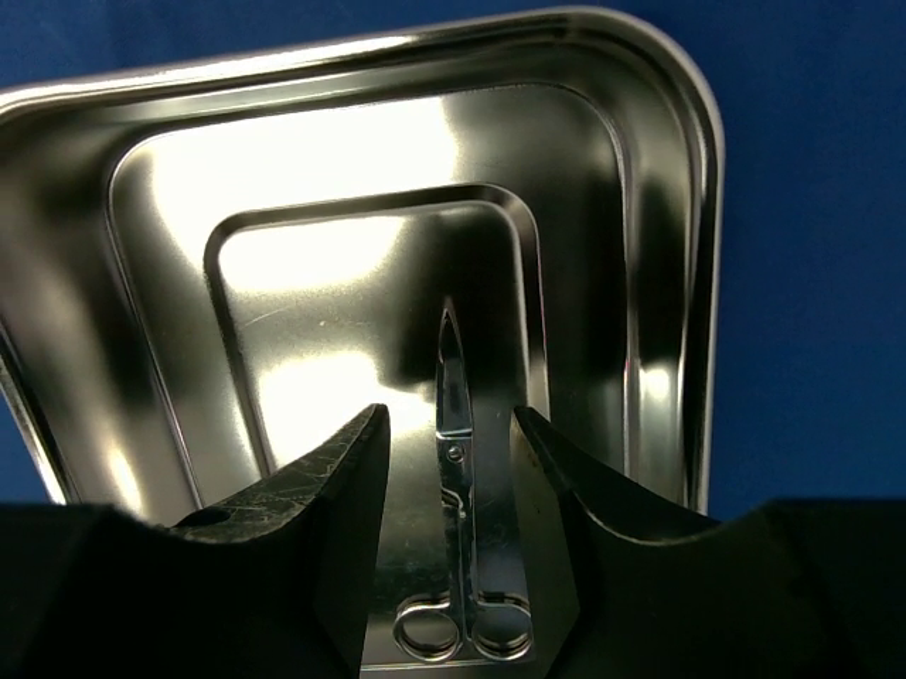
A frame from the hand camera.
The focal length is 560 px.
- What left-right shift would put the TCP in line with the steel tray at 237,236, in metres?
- left by 0.056 metres
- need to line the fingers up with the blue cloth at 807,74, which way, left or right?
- right
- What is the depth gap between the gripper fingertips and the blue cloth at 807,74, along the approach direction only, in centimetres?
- approx. 5.3 centimetres
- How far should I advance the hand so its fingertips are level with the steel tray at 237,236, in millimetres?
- approx. 39 millimetres
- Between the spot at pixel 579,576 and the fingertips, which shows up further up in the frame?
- the fingertips
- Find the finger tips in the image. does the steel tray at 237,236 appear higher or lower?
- higher
